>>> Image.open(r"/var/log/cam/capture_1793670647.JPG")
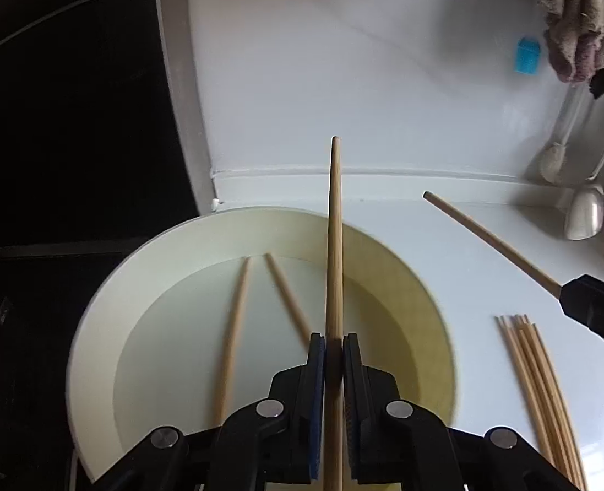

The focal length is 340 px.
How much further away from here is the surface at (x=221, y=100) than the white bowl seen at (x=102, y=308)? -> About 10.7 cm.
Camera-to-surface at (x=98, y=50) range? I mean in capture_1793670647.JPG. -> About 22.1 cm.
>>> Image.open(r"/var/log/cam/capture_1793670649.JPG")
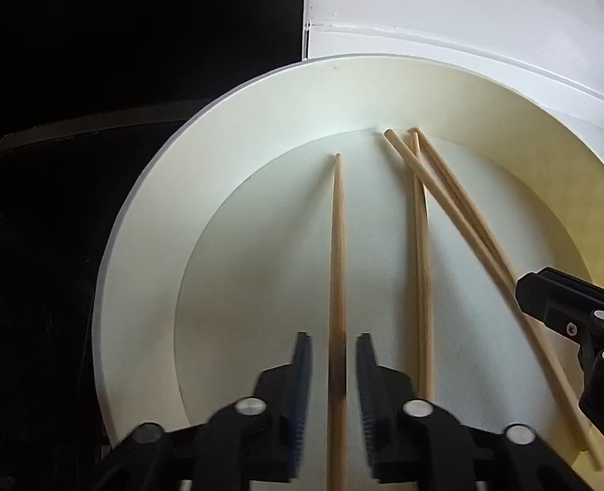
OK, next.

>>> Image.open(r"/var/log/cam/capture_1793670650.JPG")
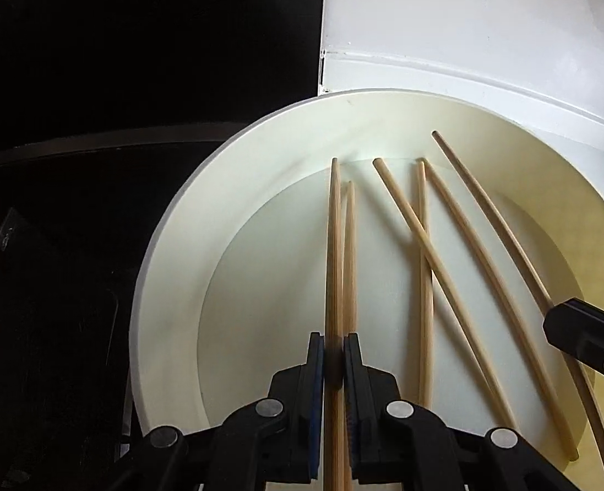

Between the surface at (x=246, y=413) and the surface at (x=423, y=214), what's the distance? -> About 17.5 cm.
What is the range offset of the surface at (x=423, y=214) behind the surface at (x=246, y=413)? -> About 13.4 cm.
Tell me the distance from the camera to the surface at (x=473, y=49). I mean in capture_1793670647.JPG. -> About 29.8 cm.
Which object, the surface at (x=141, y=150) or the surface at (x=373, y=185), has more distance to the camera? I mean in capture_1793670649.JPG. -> The surface at (x=141, y=150).
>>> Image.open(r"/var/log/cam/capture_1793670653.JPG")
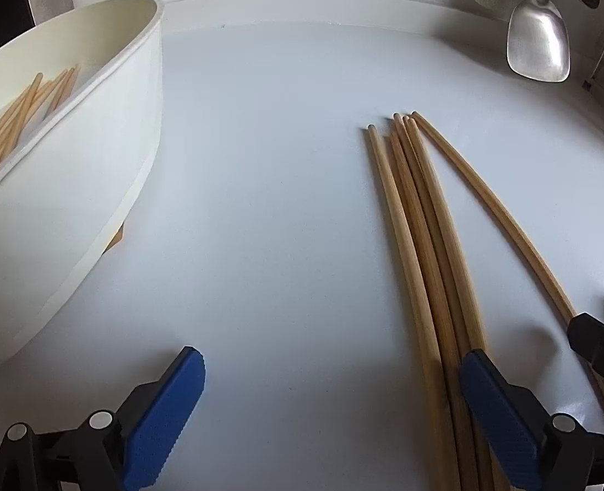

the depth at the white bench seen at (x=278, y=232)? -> About 15.2 cm.
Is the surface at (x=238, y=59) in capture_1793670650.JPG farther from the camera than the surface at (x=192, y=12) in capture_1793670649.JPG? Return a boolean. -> True
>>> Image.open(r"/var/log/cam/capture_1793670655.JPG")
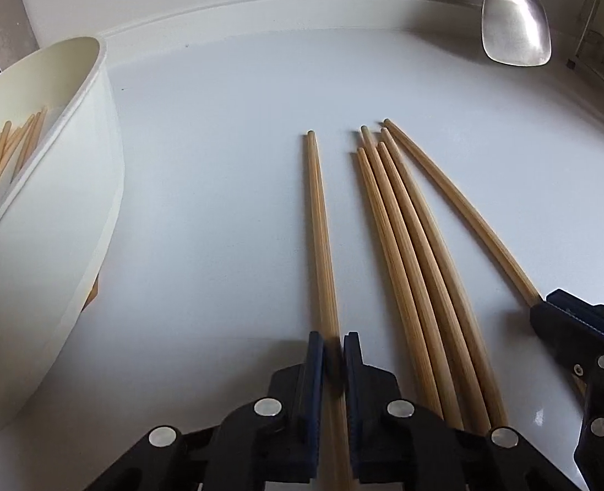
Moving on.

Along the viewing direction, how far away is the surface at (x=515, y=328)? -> About 12.5 cm.
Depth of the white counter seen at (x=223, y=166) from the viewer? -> About 18.9 cm.
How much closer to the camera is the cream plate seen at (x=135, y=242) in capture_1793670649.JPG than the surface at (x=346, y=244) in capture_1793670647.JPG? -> 17.5 cm.
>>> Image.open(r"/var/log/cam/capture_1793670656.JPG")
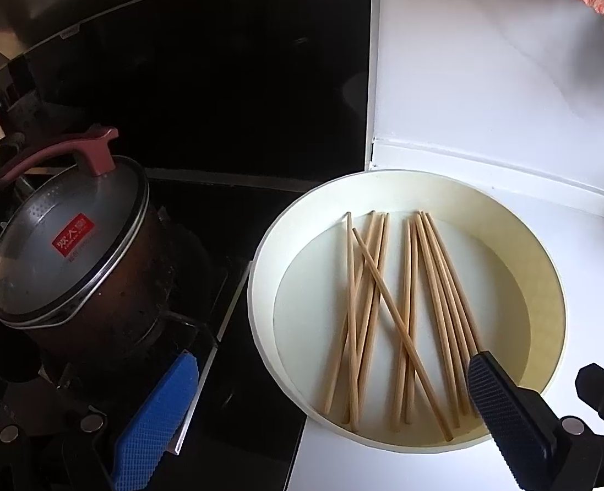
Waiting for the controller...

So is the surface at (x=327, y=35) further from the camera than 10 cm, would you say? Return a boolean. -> True
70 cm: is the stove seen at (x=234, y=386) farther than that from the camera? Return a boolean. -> False
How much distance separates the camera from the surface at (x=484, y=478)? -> About 21.3 cm.
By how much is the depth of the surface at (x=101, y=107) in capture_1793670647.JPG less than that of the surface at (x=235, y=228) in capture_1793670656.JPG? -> 17.0 cm.
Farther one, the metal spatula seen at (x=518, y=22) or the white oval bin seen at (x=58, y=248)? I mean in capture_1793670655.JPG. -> The metal spatula.
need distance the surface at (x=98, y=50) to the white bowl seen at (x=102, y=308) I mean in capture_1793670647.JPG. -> About 22.3 cm.
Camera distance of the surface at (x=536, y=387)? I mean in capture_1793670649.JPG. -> About 13.9 cm.
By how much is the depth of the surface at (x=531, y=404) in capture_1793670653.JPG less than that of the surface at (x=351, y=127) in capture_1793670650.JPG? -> 14.0 cm.
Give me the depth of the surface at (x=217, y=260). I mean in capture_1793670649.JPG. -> About 17.4 cm.
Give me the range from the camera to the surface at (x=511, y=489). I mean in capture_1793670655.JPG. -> About 4.3 cm.
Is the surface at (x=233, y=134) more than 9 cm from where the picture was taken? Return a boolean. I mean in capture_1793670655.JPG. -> True
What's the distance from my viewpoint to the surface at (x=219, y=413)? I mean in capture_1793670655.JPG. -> About 11.5 cm.
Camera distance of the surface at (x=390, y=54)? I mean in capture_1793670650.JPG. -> About 29.0 cm.
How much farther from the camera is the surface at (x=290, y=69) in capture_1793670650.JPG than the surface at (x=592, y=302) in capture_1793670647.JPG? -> 12.6 cm.
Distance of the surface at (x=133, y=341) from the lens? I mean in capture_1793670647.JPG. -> About 27.5 cm.
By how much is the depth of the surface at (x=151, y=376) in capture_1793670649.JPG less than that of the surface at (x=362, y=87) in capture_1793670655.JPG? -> 10.8 cm.
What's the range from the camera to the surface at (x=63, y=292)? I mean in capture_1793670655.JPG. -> About 11.3 cm.
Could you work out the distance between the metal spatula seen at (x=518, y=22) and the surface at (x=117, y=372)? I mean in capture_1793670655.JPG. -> About 39.8 cm.
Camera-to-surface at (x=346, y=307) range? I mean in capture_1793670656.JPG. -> About 31.6 cm.
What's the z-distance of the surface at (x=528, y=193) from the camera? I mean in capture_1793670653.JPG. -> About 17.3 cm.
